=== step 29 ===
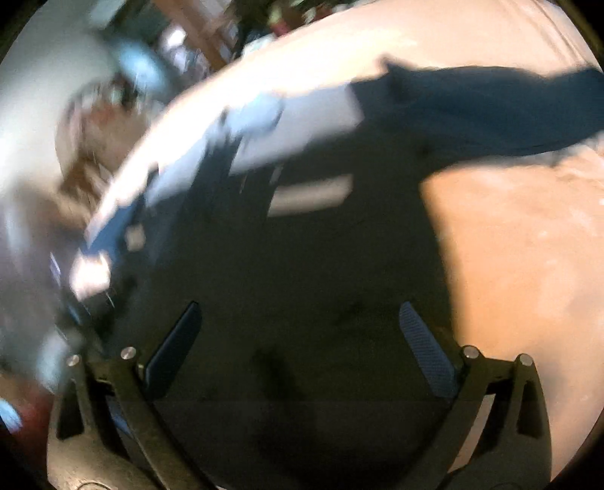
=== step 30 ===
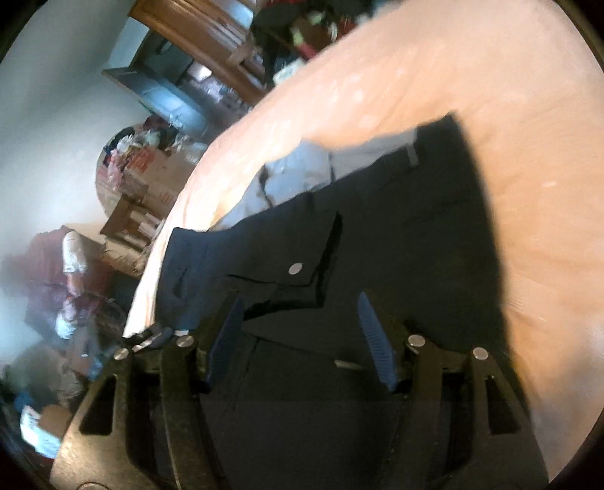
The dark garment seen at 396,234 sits 18 cm from the camera.
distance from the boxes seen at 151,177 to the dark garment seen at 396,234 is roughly 192 cm
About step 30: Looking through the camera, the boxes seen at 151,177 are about 153 cm away.
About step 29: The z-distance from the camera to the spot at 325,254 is 19 cm.
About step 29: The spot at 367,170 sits 22 cm from the camera.
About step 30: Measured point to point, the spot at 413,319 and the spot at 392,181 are 14 cm apart.
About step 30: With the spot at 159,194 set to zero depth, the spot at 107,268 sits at -65 cm.
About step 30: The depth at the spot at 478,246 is 13 cm.
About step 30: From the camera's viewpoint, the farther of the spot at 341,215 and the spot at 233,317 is the spot at 341,215.
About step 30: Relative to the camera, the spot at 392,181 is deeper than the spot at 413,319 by 7 cm.
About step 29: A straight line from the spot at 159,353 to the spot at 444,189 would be 23 cm long.
